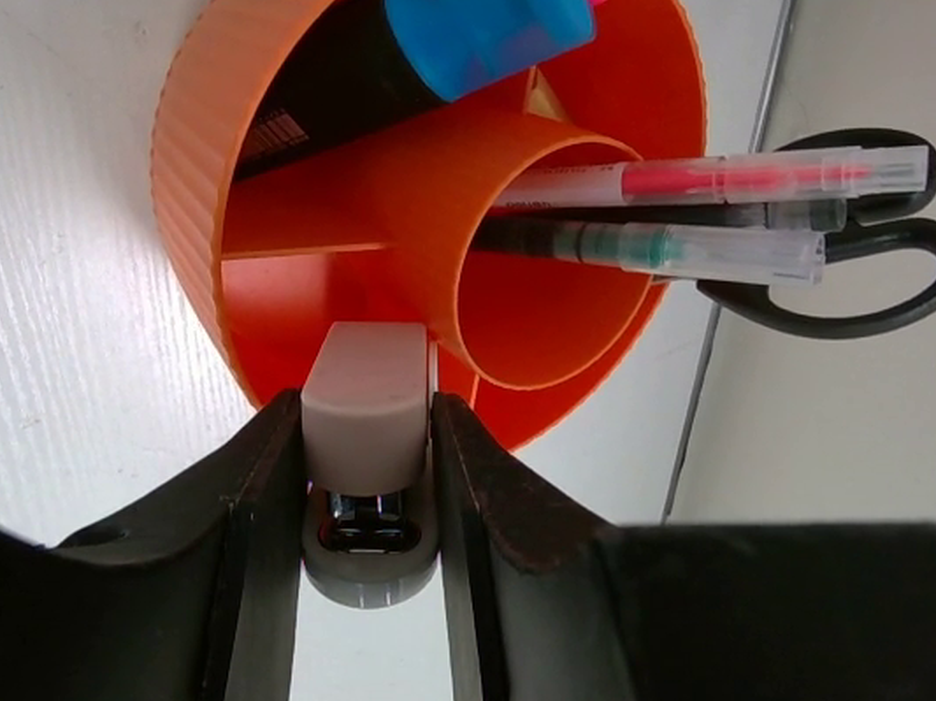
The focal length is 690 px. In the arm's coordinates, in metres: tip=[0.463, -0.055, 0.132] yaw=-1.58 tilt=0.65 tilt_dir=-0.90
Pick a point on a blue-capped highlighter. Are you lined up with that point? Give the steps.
Blue-capped highlighter: at (422, 41)
Going straight down, the gripper lands at: (229, 250)
Offset right in the picture ≈ 0.018 m
Offset up in the picture ≈ 0.070 m
Picture right, in the arm's axes = (cos(yaw), sin(yaw)) = (cos(-1.58), sin(-1.58)) = (-0.009, -1.000)
Picture up, in the arm's axes = (-sin(yaw), cos(yaw)) = (1.000, -0.009)
Move = offset right × picture right + offset up × picture up = 0.018 × (-0.009, -1.000) + 0.070 × (1.000, -0.009) = (0.070, -0.019) m
New position = tip + move = (0.463, -0.055) + (0.070, -0.019) = (0.533, -0.074) m
Length of the move = √(0.070² + (-0.019)²) = 0.073 m
Lined up (within 0.02 m)? 0.073 ≥ 0.02, so no
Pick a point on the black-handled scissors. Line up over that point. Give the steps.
Black-handled scissors: at (878, 227)
Going straight down, the gripper lands at: (229, 250)
Offset right in the picture ≈ 0.134 m
Offset up in the picture ≈ 0.022 m
Picture right, in the arm's axes = (cos(yaw), sin(yaw)) = (cos(-1.58), sin(-1.58)) = (-0.009, -1.000)
Picture up, in the arm's axes = (-sin(yaw), cos(yaw)) = (1.000, -0.009)
Move = offset right × picture right + offset up × picture up = 0.134 × (-0.009, -1.000) + 0.022 × (1.000, -0.009) = (0.021, -0.134) m
New position = tip + move = (0.463, -0.055) + (0.021, -0.134) = (0.484, -0.189) m
Length of the move = √(0.021² + (-0.134)²) = 0.136 m
Lined up before the move (within 0.02 m)? 0.136 ≥ 0.02, so no
